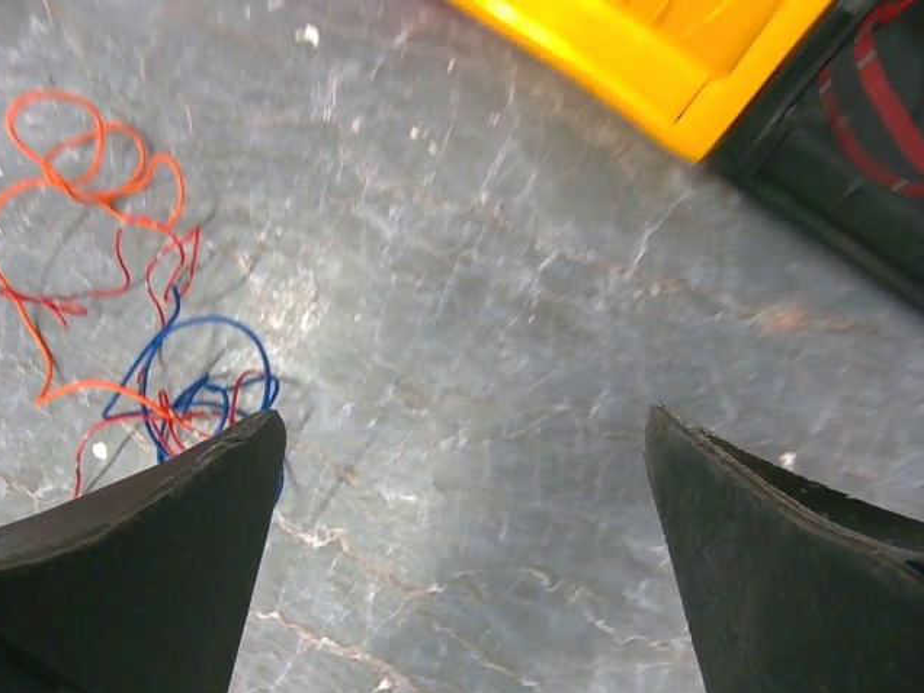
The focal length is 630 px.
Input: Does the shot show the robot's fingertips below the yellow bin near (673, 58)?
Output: yes
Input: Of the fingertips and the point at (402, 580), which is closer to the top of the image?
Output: the fingertips
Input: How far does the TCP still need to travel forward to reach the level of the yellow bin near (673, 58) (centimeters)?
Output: 13.1
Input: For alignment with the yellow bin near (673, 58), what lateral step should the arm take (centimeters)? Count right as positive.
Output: 7.2
